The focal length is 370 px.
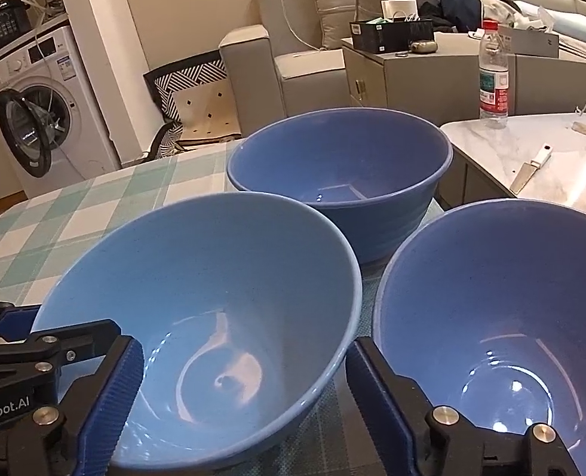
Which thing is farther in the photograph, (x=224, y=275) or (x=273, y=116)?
(x=273, y=116)

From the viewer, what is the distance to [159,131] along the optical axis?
1.830 meters

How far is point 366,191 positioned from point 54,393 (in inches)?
11.31

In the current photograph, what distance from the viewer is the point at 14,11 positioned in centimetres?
116.1

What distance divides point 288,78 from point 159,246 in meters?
1.212

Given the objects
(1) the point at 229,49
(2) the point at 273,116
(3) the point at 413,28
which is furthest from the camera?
(2) the point at 273,116

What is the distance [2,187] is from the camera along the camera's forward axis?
5.485ft

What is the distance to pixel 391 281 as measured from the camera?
0.150 m

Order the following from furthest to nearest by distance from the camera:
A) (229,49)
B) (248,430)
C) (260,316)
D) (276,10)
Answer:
(276,10) > (229,49) > (260,316) > (248,430)

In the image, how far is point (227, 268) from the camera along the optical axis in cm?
22.2

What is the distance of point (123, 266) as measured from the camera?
0.208 meters

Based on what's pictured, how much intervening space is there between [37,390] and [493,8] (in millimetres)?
1731

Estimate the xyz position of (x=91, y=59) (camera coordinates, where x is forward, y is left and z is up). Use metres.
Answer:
(1.321, 0.872, 0.822)

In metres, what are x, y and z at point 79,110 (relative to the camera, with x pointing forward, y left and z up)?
(1.418, 0.968, 0.608)

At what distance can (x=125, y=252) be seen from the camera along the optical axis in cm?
20.9

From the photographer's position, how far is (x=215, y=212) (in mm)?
219

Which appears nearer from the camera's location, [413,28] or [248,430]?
[248,430]

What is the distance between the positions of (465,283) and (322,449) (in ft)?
0.381

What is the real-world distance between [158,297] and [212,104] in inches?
79.71

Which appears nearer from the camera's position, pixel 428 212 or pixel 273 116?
pixel 428 212

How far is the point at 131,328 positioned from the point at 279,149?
0.198 m

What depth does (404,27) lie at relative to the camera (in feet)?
2.365

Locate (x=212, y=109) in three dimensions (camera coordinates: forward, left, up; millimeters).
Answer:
(2044, 458, 766)
